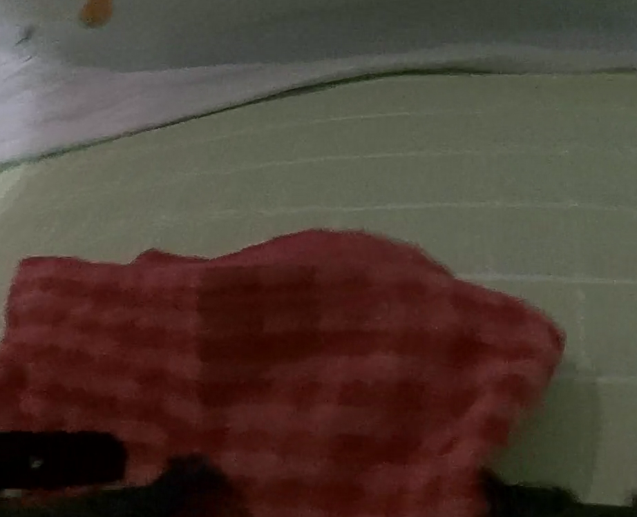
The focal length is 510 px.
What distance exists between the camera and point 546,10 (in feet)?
0.935

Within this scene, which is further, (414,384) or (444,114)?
(444,114)

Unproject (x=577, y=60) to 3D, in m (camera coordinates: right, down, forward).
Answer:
(0.169, -0.139, 0.296)

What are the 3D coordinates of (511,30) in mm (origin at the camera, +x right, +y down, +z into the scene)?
(126, -157, 304)

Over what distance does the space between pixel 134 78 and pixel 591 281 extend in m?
0.379

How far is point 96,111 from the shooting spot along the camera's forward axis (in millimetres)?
423

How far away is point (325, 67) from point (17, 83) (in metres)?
0.315

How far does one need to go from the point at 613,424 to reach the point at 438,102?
0.229 m

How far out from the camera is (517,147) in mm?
261

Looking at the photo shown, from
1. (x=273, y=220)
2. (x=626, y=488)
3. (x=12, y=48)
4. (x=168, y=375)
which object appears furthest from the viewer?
(x=12, y=48)

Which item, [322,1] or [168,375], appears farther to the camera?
[322,1]

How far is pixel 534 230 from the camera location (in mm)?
215

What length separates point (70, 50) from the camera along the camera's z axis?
39.8 cm

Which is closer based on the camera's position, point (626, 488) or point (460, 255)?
point (626, 488)

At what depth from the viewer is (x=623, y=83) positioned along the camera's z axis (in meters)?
0.281

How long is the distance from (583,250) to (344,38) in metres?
0.230

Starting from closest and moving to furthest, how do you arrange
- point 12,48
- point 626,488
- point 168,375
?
1. point 626,488
2. point 168,375
3. point 12,48

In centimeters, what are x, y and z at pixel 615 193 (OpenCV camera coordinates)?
(14.2, -3.6, 21.8)

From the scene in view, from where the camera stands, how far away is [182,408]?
0.166m

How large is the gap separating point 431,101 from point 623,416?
0.761 ft

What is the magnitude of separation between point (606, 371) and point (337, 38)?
0.933ft

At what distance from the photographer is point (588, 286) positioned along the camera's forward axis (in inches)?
7.30

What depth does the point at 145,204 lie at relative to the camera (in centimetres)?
32.7
